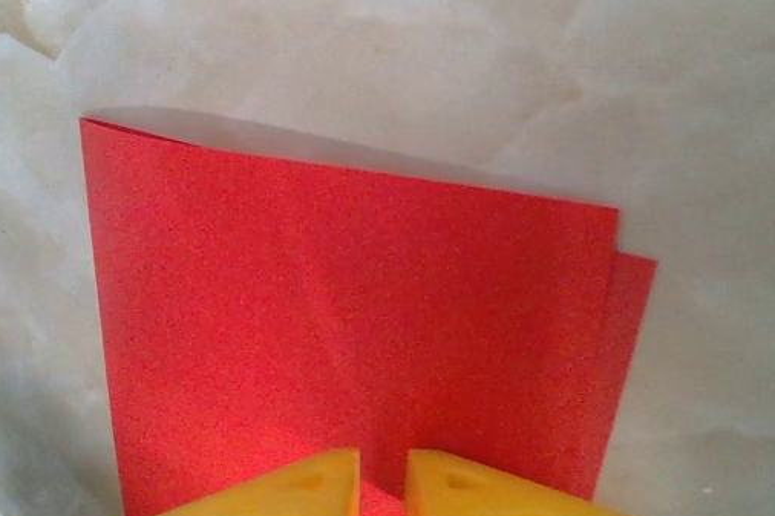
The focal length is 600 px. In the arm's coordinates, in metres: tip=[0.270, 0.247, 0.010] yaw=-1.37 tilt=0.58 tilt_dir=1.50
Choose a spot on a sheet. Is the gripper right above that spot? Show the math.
Sheet: pixel (343, 322)
Spot straight below the gripper: (394, 475)
Offset right in the picture ≈ -0.008 m
Offset up in the picture ≈ 0.024 m
Picture right, in the arm's axes = (cos(yaw), sin(yaw)) = (cos(-1.37), sin(-1.37)) = (0.199, -0.980)
Picture up, in the arm's axes = (-sin(yaw), cos(yaw)) = (0.980, 0.199)
Move = offset right × picture right + offset up × picture up = -0.008 × (0.199, -0.980) + 0.024 × (0.980, 0.199) = (0.022, 0.013) m
Target = tip + move = (0.270, 0.247) + (0.022, 0.013) = (0.292, 0.260) m
Length of the move = √(0.022² + 0.013²) = 0.026 m
Lined up (within 0.02 m)? 0.026 ≥ 0.02, so no
